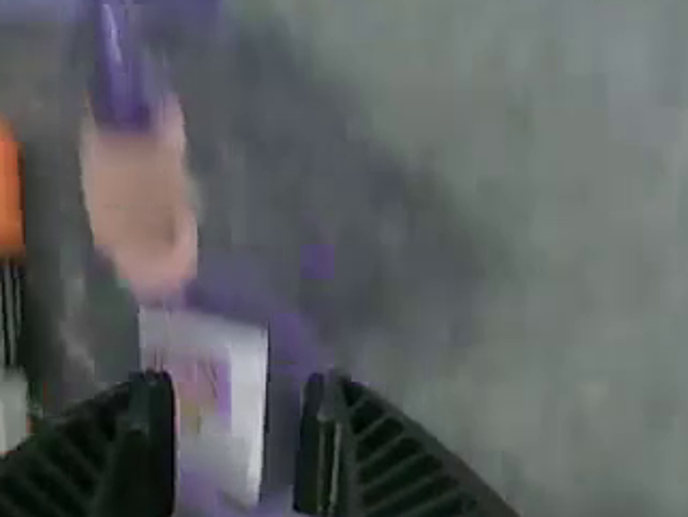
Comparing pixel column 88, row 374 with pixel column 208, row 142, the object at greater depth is pixel column 208, row 142.
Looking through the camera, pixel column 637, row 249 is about 10.1 inches away.
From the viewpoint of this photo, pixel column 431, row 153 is 10.7 inches away.
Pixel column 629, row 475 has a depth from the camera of 8.8 inches.
